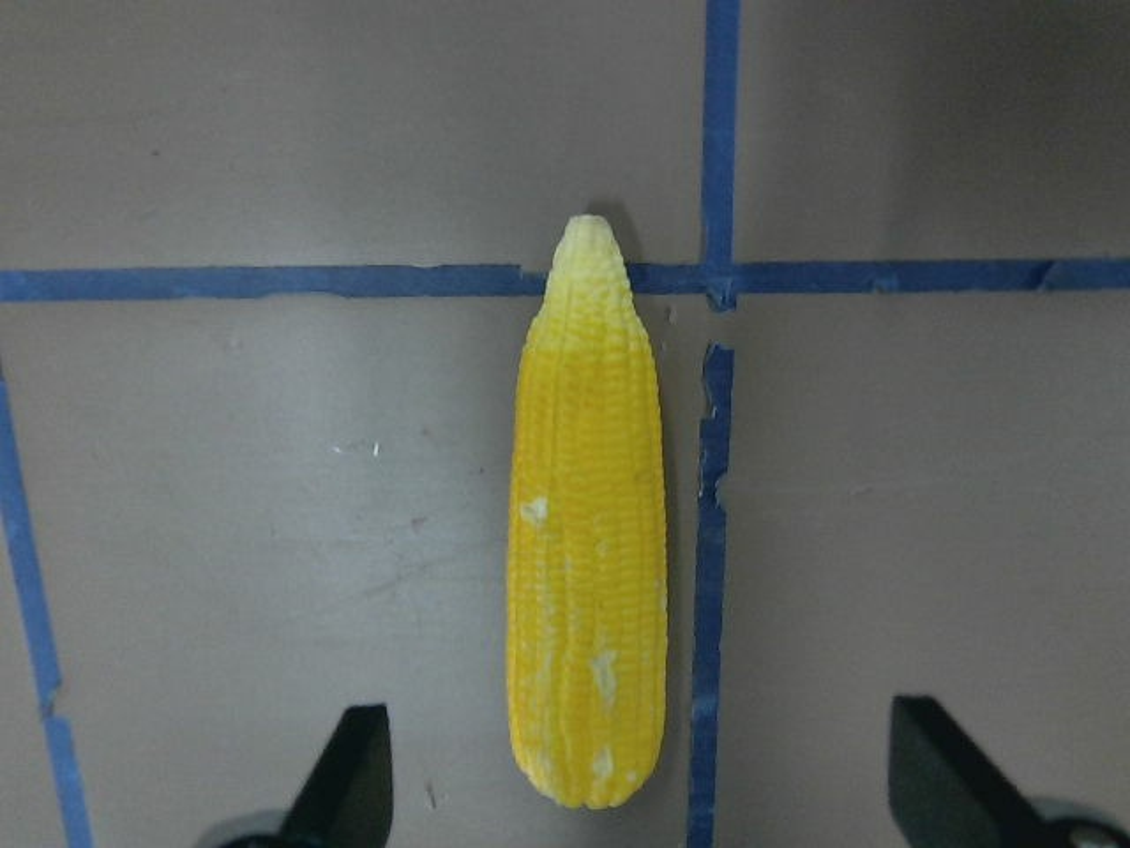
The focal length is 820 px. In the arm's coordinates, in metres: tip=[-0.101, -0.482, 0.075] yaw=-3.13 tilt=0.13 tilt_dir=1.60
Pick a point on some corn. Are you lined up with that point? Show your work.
Corn: pixel (587, 557)
Going straight down, the gripper lands at: (614, 567)
Offset right in the image ≈ -0.008 m
Offset up in the image ≈ 0.003 m
Image right, in the arm's axes = (cos(yaw), sin(yaw)) = (cos(-3.13), sin(-3.13)) = (-1.000, -0.012)
Image up, in the arm's axes = (-sin(yaw), cos(yaw)) = (0.012, -1.000)
Move = offset right × image right + offset up × image up = -0.008 × (-1.000, -0.012) + 0.003 × (0.012, -1.000) = (0.008, -0.003) m
New position = tip + move = (-0.101, -0.482) + (0.008, -0.003) = (-0.093, -0.485) m
Distance to move = √(0.008² + (-0.003)²) = 0.009 m
Lined up (within 0.02 m)? 0.009 < 0.02, so yes
